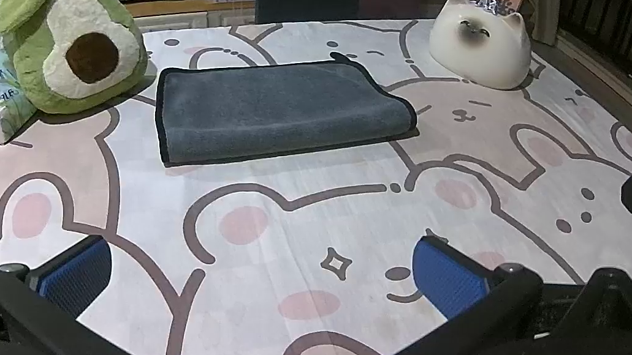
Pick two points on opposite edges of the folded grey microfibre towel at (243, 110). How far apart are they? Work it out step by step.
True size ≈ 30.8 cm
Endpoints: (155, 119), (399, 96)
Apparent size = sqrt((399 - 155)^2 + (119 - 96)^2) = 245 px
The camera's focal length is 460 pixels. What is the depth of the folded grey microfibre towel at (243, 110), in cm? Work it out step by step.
Distance from the camera = focal length * true size / apparent size = 460 * 30.8 / 245 = 57.8 cm
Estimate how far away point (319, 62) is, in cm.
68.9
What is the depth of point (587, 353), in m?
0.05
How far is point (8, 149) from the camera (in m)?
0.49
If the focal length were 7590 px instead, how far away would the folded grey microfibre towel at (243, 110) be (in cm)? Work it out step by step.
Distance from the camera = focal length * true size / apparent size = 7590 * 30.8 / 245 = 954.2 cm
